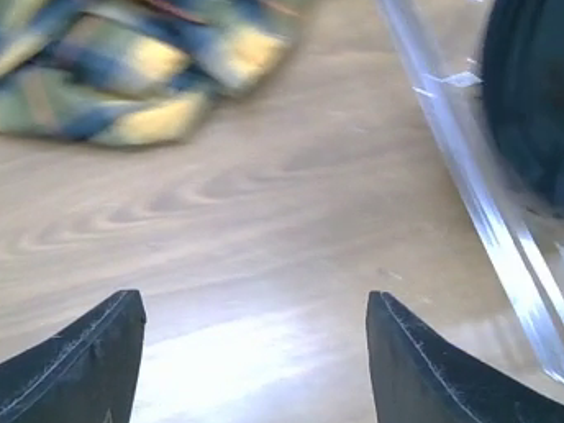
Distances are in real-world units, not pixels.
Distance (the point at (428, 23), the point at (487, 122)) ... 0.243 meters
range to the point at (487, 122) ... 0.245 meters
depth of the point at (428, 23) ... 0.464 meters
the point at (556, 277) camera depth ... 0.407 meters
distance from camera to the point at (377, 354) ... 0.134 meters
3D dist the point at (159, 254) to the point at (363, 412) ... 0.163 meters
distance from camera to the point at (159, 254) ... 0.420 meters
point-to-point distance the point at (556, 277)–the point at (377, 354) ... 0.314 meters
